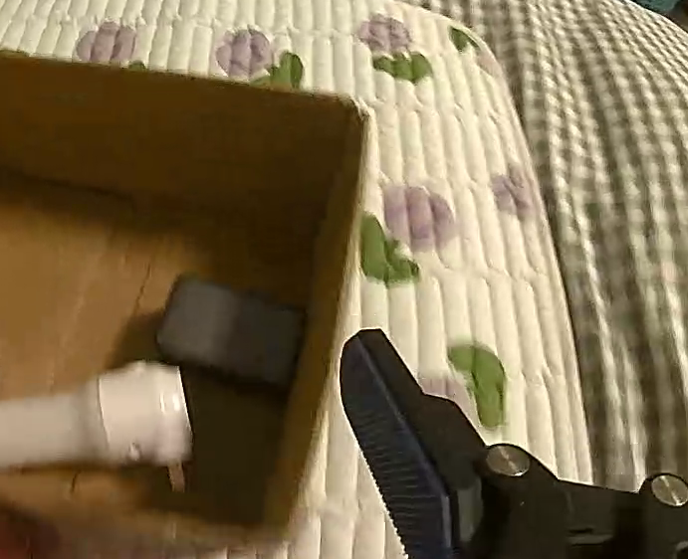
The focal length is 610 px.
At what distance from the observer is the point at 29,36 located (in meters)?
0.38

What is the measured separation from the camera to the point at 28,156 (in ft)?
1.01

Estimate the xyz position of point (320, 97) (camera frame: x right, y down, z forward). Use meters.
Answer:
(-0.009, -0.078, 0.258)

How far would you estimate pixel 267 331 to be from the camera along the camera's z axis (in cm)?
28.4

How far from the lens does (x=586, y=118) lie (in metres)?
0.43

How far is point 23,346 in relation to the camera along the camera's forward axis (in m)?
0.29

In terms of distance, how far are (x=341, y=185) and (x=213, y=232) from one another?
9.3cm

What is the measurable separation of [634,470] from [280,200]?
0.24 meters

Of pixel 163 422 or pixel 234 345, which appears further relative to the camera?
pixel 234 345

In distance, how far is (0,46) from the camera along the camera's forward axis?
370mm

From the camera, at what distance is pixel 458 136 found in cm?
40.1

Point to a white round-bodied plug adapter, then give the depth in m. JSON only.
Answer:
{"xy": [84, 417], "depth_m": 0.242}

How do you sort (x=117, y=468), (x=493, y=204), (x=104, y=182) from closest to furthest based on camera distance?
(x=117, y=468) < (x=104, y=182) < (x=493, y=204)

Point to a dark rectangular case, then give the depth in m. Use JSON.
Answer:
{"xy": [228, 330], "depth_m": 0.279}

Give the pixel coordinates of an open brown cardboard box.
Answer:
(328, 261)

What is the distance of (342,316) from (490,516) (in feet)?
0.45

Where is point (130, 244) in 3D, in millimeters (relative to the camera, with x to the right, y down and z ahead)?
(-117, -19, 326)

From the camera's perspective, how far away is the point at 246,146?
0.948 ft

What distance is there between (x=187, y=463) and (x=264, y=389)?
5.2cm

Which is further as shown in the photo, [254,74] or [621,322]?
[254,74]
